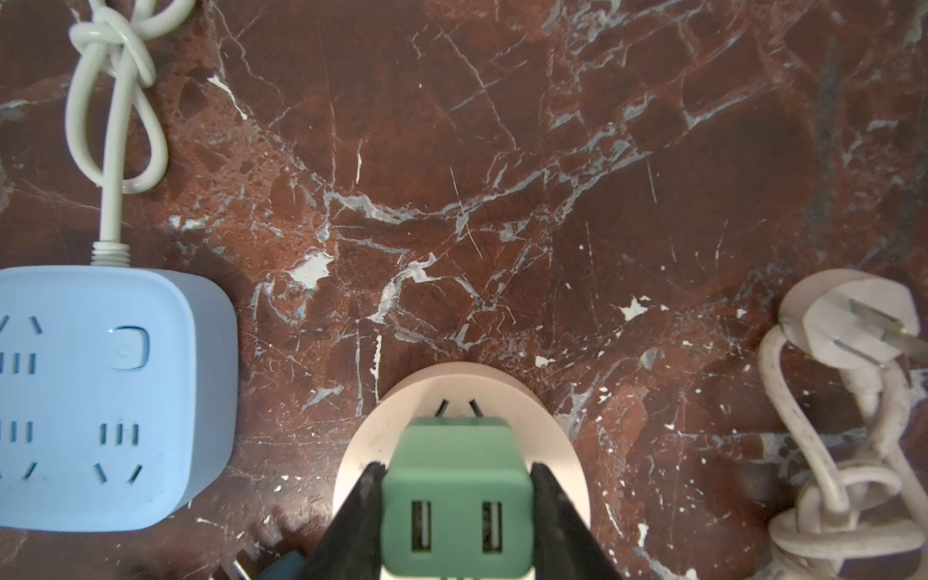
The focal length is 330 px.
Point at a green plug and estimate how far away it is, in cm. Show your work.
Position in the image: (456, 526)
Endpoints: (383, 497), (533, 497)
Size in pixels = 533 - 383 = 150 px
Real size ~ 3.8 cm
Depth = focal length * real size / size in pixels = 330 * 3.8 / 150 = 8.4 cm
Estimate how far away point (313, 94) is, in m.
0.16
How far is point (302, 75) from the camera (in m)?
0.16
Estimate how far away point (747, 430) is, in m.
0.16
